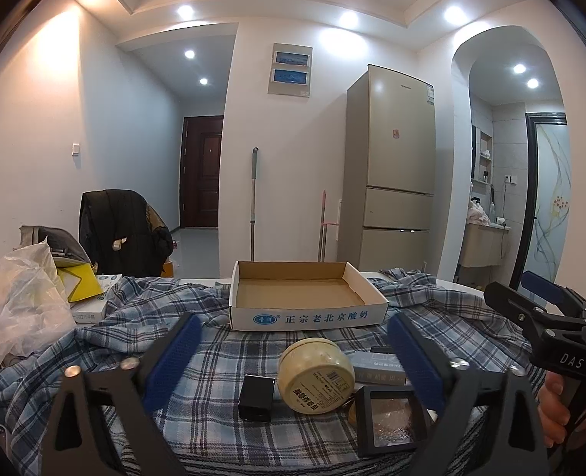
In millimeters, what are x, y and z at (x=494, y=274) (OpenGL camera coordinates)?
(2312, -394, -1941)

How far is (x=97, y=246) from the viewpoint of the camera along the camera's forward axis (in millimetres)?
1063

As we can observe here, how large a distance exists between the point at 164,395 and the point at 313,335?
11.15 inches

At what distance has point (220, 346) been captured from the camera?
276mm

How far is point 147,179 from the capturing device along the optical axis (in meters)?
2.703

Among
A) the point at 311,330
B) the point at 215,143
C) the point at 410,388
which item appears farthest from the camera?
the point at 215,143

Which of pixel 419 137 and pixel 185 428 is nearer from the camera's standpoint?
pixel 185 428

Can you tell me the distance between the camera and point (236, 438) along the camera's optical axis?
0.146 metres

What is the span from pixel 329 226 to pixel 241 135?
97.8 cm

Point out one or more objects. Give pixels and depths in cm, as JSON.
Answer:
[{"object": "checked cloth", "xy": [218, 371], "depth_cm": 23.5}, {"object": "small black cube", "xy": [256, 397], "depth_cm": 17.5}, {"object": "shallow cardboard box", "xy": [306, 318], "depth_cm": 31.3}, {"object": "cream round tin", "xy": [315, 375], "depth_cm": 17.2}]

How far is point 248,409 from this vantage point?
165 millimetres

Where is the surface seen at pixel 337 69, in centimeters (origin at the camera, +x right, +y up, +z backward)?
(36.0, 140.0, -156.7)

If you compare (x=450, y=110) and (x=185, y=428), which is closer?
(x=185, y=428)

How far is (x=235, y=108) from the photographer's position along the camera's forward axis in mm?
1562

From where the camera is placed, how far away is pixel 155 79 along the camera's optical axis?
2.281 meters

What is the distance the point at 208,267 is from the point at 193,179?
7.655 ft

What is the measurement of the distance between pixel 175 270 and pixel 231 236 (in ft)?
3.253

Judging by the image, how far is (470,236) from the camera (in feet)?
5.238
